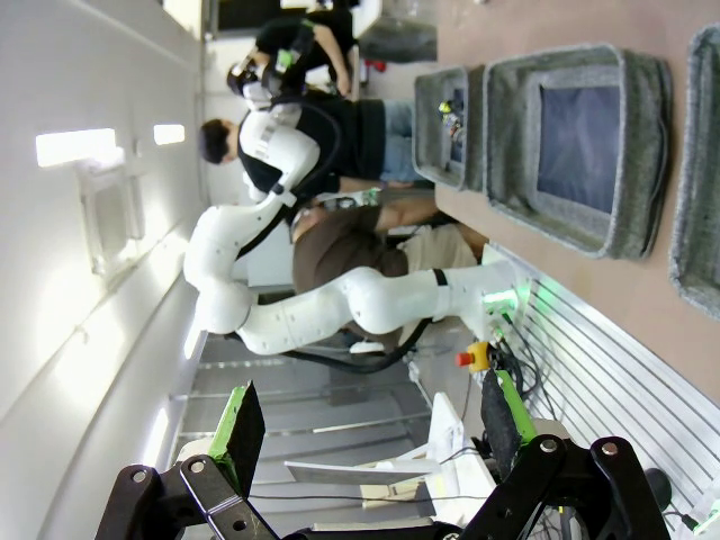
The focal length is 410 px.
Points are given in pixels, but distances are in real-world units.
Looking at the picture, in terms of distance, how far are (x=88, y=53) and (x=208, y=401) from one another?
314.1 cm

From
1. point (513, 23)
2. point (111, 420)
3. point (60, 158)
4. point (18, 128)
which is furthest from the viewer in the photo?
point (111, 420)

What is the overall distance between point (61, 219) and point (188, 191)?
283.1cm

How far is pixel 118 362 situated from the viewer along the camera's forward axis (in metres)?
2.49

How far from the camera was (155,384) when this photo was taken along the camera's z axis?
316.6cm

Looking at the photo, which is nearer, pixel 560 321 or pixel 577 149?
pixel 577 149

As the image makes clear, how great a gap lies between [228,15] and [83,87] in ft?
12.15

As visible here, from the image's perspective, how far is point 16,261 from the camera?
1.49 meters

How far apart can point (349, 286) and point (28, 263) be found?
70.18 inches

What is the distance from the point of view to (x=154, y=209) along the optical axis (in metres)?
3.53

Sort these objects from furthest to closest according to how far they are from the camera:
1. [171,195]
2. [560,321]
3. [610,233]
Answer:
[171,195] > [560,321] > [610,233]

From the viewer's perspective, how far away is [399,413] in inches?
160.41

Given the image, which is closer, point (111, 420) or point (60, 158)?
point (60, 158)

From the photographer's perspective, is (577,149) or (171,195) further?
(171,195)

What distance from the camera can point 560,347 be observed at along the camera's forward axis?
29.90 inches

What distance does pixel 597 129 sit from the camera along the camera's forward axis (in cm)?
42.2

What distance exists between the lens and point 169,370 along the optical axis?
3553 mm

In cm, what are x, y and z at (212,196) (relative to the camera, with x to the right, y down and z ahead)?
(-205.4, -118.6, 547.1)

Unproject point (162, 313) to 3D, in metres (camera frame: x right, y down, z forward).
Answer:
(-1.845, 0.309, 3.583)

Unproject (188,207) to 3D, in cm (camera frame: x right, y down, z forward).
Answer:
(-204.8, -88.2, 463.8)

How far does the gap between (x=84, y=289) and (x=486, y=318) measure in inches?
92.09

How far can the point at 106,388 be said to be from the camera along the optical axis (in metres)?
2.26

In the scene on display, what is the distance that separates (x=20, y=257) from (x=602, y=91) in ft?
7.39
